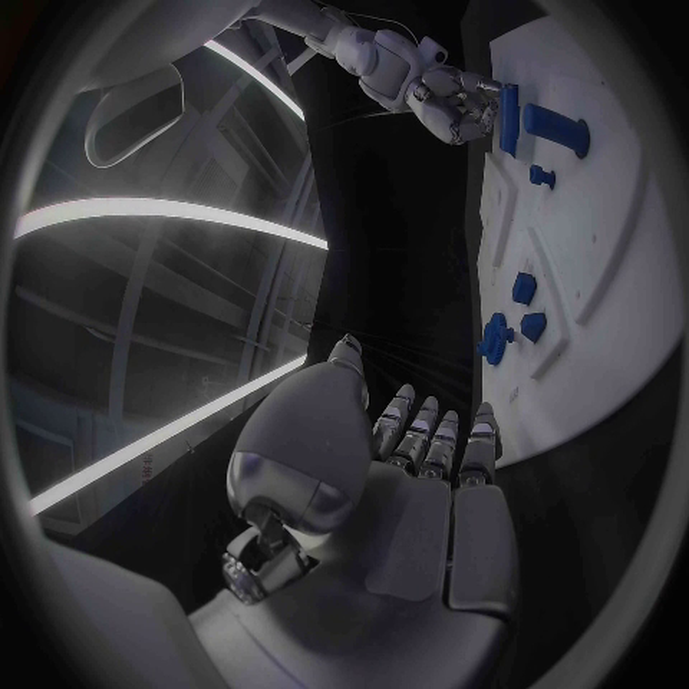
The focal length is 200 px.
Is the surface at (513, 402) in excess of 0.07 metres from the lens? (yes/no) Yes
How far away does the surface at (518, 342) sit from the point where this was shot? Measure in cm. Its depth is about 15.1 centimetres.
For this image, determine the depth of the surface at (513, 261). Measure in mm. The depth is 172 millimetres.
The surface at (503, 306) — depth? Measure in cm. 20.3 centimetres, roughly.
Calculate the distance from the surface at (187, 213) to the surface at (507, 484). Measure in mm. Around 1831 millimetres.
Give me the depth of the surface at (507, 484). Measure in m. 0.135 metres.
